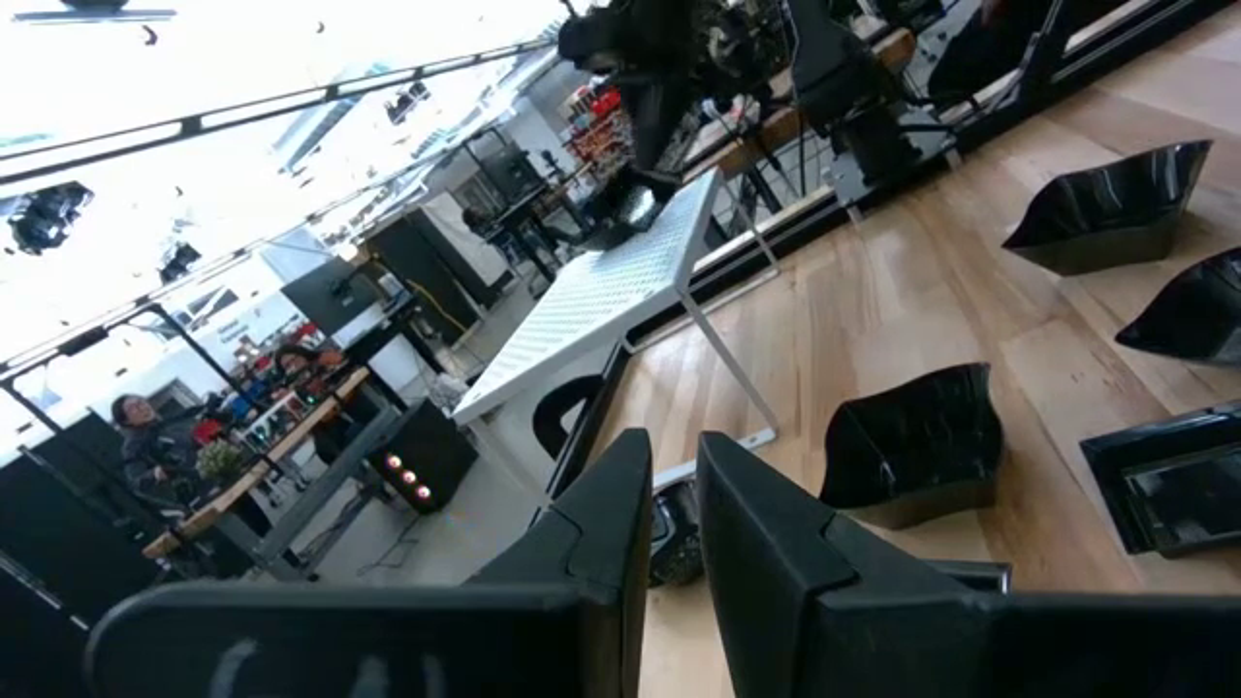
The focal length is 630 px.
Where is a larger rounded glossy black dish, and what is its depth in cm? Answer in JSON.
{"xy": [916, 437], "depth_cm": 34.6}
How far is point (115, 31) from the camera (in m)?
2.967
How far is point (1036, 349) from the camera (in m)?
0.359
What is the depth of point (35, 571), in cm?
328.1
